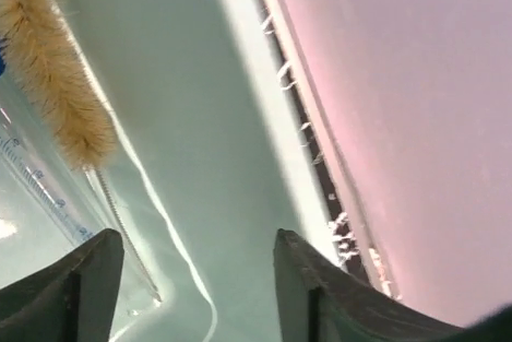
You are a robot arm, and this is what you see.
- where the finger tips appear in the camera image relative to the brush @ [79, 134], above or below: below
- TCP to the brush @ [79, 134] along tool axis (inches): 3
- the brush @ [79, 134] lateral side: left
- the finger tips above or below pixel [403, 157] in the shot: below
